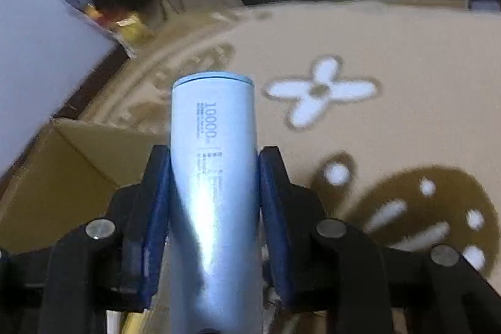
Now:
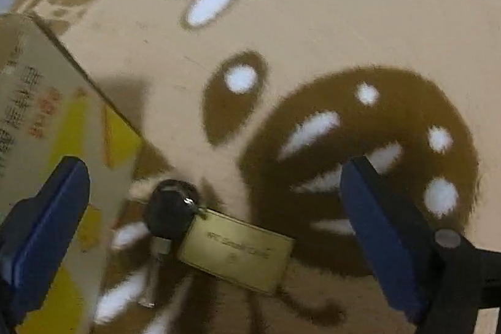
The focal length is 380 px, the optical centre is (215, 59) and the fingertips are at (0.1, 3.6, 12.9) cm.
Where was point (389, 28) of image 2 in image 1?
[446, 133]
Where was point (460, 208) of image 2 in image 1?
[485, 267]
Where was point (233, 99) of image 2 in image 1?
[330, 189]
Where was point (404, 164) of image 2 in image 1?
[449, 237]
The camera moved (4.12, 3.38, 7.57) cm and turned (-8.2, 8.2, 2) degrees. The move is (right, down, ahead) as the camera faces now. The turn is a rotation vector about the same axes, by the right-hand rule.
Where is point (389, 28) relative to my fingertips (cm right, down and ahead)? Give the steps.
Match in image 1: (446, 133)
Lens distortion: too large to triangulate
Depth ~ 21.5 cm
Right of the camera ~ 10.7 cm
Down from the camera ~ -1.9 cm
Offset = (right, down, depth) - fingertips = (10.7, -1.9, 21.5) - (0.1, 3.6, 12.9) = (10.6, -5.5, 8.6) cm
Between the fingers? no
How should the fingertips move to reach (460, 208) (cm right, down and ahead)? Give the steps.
Match in image 1: (485, 267)
Lens distortion: too large to triangulate
Depth ~ 13.8 cm
Right of the camera ~ 11.3 cm
Down from the camera ~ 6.9 cm
Offset = (right, down, depth) - fingertips = (11.3, 6.9, 13.8) - (0.1, 3.6, 12.9) = (11.2, 3.3, 0.9) cm
Between the fingers? no
